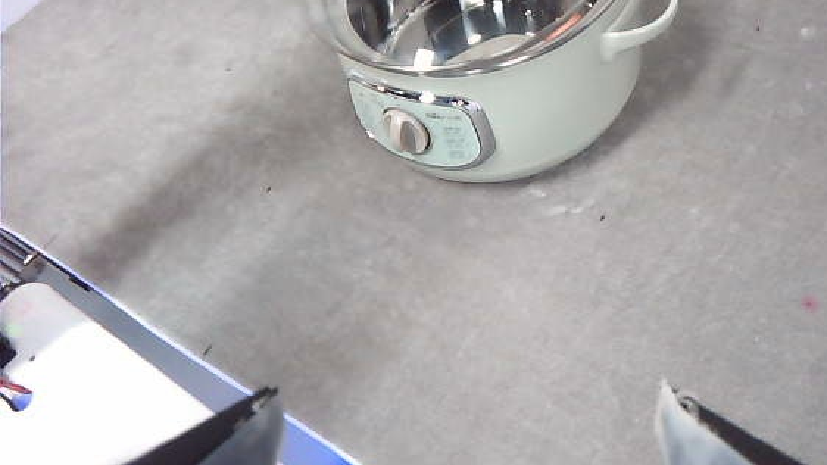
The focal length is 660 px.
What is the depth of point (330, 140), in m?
0.61
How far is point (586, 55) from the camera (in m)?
0.45
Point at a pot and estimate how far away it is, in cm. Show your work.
Location: (545, 118)
Edge pixels: (337, 54), (640, 54)
Size in pixels = 640 - 337 = 303 px
True size ≈ 22.5 cm
Depth = focal length · true size / size in pixels = 660 · 22.5 / 303 = 49.0 cm
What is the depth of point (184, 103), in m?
0.67
